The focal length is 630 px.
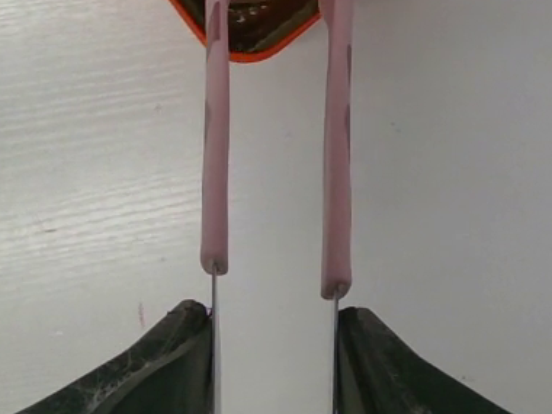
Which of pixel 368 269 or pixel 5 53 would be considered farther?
pixel 368 269

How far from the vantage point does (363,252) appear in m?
0.343

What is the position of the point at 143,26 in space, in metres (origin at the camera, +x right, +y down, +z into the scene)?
(-0.061, -0.083, 0.294)

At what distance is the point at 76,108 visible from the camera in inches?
11.97

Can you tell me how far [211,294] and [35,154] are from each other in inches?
4.55

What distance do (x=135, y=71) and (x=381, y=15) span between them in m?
0.120

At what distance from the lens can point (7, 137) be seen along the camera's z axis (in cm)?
30.5

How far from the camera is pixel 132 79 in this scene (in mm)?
302

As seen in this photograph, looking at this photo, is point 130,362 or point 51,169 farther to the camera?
point 51,169

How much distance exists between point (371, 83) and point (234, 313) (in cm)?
14.4

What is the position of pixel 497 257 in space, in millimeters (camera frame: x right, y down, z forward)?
(126, 29, 352)

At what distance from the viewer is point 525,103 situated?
1.061 feet

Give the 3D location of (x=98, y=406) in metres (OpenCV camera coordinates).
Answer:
(-0.023, 0.025, 0.079)

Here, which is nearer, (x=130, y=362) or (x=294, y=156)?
(x=130, y=362)

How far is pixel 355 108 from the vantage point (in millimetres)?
316

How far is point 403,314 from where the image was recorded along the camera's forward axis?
1.177 feet

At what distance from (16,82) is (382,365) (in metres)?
0.258

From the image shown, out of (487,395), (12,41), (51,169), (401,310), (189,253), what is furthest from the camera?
(487,395)

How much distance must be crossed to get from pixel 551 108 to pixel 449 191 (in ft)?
0.219

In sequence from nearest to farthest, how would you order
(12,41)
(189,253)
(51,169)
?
1. (12,41)
2. (51,169)
3. (189,253)

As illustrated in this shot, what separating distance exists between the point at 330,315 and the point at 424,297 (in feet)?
0.181

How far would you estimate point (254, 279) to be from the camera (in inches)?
13.50

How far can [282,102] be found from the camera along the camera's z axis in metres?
0.312
